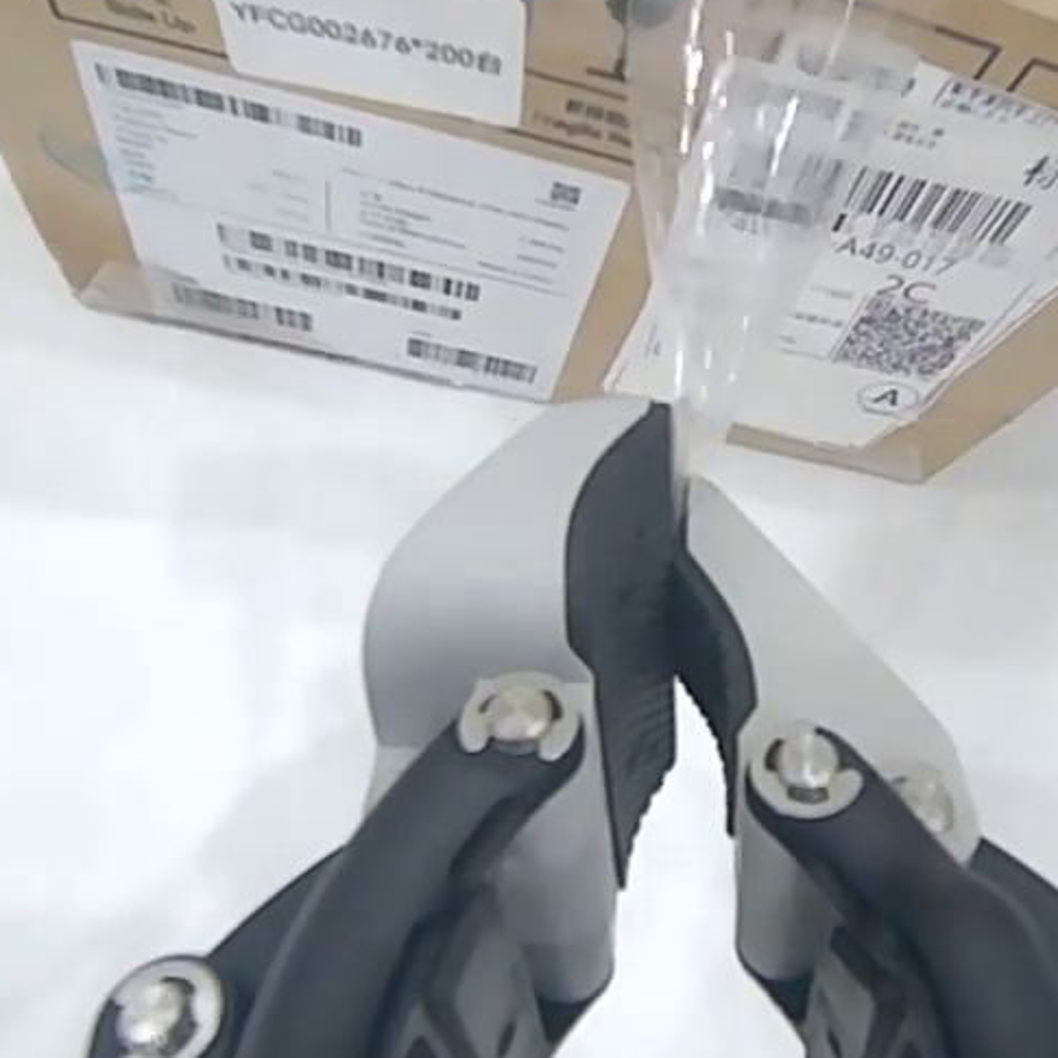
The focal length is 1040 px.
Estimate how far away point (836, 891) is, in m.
0.082
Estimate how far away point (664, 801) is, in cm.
25.8
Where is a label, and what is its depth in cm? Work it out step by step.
Position in the image: (275, 214)
Edges: (110, 176), (591, 284)
Apparent span = sqrt((591 - 110)^2 + (284 - 176)^2) = 493 px
True span ≈ 10.2 cm
Depth = focal length * true span / apparent span = 1040 * 10.2 / 493 = 21.5 cm
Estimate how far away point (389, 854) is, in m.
0.083
